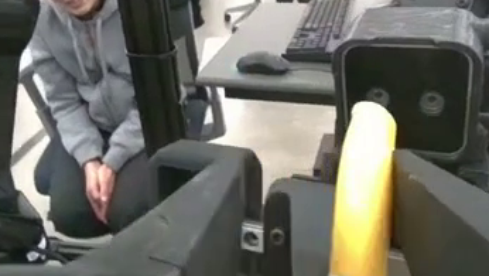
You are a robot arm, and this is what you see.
<question>Is the gap between the fingertips and the yellow cap located at (362, 213) smaller than 4 centimetres?
Options: No | Yes</question>
<answer>Yes</answer>
